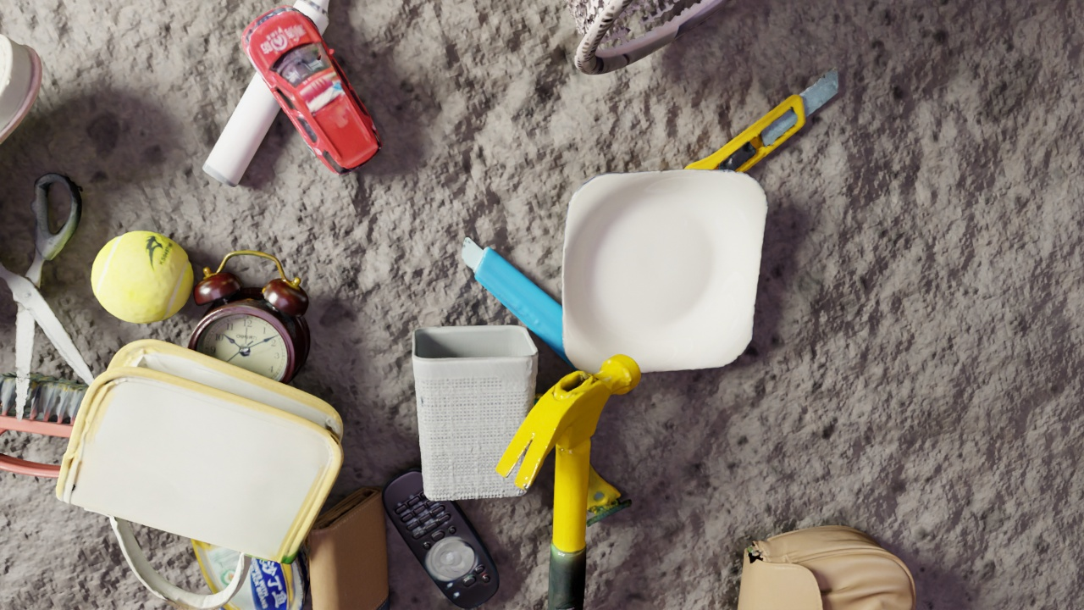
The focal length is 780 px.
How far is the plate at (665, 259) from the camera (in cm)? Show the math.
Opposite edges: (562, 271), (760, 271)
Actual size parallel to the image plane ≈ 15.6 cm
Size in the image = 760 - 562 = 198 px
Depth = focal length × actual size / size in the image = 780 × 15.6 / 198 = 61.5 cm
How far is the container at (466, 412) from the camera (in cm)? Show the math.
Opposite edges: (474, 325), (474, 499)
Actual size parallel to the image plane ≈ 13.3 cm
Size in the image = 499 - 325 = 174 px
Depth = focal length × actual size / size in the image = 780 × 13.3 / 174 = 59.6 cm
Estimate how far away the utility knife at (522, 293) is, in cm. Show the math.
Opposite edges: (466, 237), (569, 364)
Actual size parallel to the image plane ≈ 13.1 cm
Size in the image = √((569 - 466)² + (364 - 237)²) = 164 px
Depth = focal length × actual size / size in the image = 780 × 13.1 / 164 = 62.3 cm
